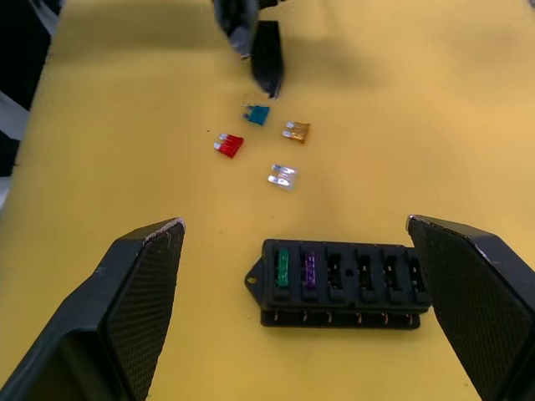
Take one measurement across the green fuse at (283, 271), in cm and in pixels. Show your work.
True span ≈ 2.1 cm
Endpoints: (283, 250), (283, 286)
Apparent span = 286 - 250 = 36 px
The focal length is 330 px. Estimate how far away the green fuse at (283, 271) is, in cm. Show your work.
Distance from the camera = focal length × true span / apparent span = 330 × 2.1 / 36 = 19.2 cm
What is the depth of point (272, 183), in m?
0.237
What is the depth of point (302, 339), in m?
0.187
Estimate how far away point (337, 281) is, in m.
0.181
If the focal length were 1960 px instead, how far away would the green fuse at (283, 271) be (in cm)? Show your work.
Distance from the camera = focal length × true span / apparent span = 1960 × 2.1 / 36 = 114.3 cm
